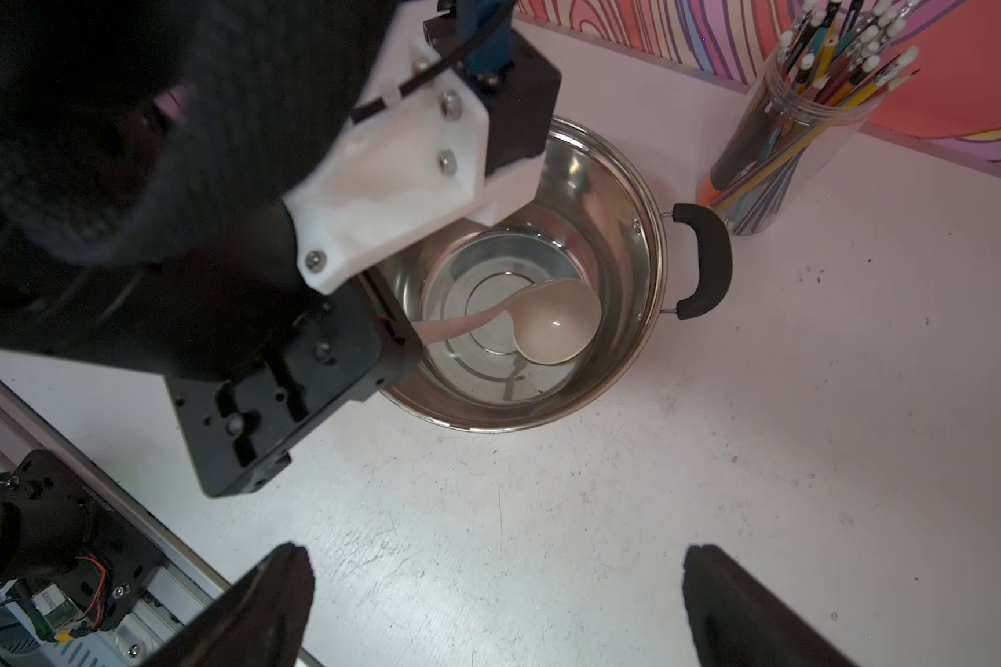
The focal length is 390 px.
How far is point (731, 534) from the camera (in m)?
0.342
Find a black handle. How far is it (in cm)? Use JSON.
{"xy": [714, 242], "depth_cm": 28.4}
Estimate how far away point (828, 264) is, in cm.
40.0
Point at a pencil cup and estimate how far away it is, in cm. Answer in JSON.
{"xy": [787, 136], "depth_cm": 31.1}
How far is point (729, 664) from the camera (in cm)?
8.5
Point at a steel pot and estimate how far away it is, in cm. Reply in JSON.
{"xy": [587, 233], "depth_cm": 38.5}
